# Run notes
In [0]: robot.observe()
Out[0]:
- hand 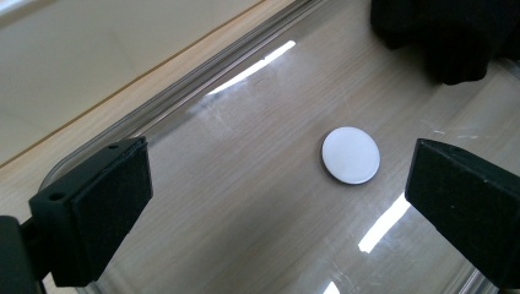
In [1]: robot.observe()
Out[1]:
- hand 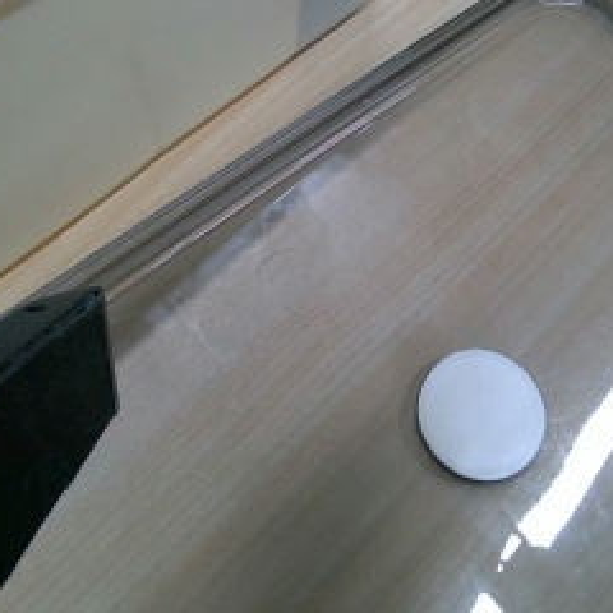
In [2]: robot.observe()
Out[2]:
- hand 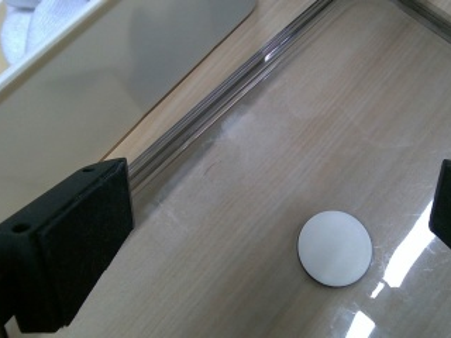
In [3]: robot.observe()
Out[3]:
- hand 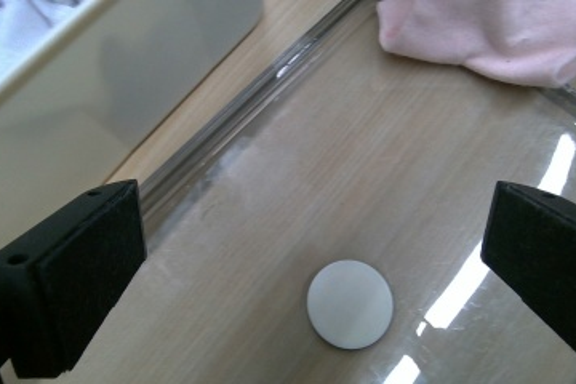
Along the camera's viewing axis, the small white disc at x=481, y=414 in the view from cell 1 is 150 mm out.
